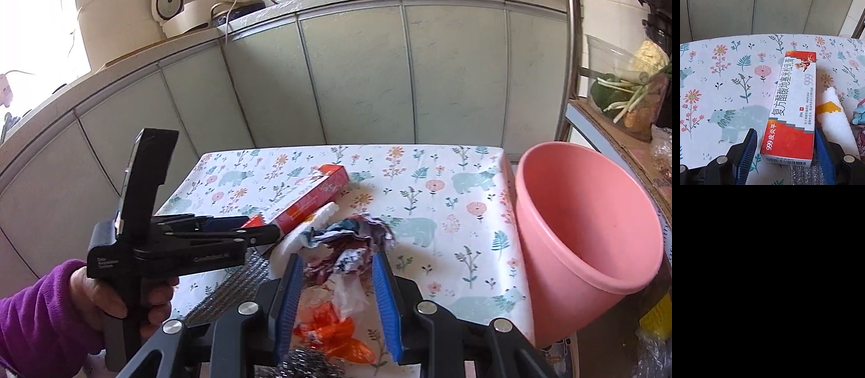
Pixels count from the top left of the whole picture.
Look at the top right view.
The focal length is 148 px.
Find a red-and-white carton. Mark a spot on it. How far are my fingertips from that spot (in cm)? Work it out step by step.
Where the fingertips would meet: pixel (786, 133), depth ≈ 13.1 cm
Red-and-white carton: pixel (791, 110), depth ≈ 12.8 cm
Ahead = object depth - fingertip depth = 12.8 - 13.1 = -0.3 cm
Right of the fingertips ≈ 0.4 cm
Down from the fingertips ≈ -2.1 cm
Total distance = sqrt(ahead^2 + right^2 + down^2) = sqrt((-0.3)^2 + 0.4^2 + (-2.1)^2) = 2.2 cm
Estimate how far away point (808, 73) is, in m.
0.16
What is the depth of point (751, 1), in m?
0.72
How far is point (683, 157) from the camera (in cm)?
10.4
